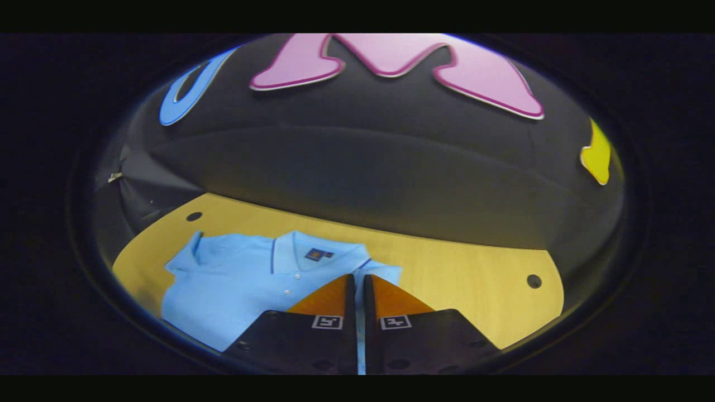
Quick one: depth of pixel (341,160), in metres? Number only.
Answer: 0.268
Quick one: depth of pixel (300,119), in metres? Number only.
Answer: 0.225
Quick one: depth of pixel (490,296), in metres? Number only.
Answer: 0.230
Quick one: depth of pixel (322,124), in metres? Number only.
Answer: 0.226
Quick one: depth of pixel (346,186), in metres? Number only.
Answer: 0.309
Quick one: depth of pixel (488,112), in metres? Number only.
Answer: 0.152
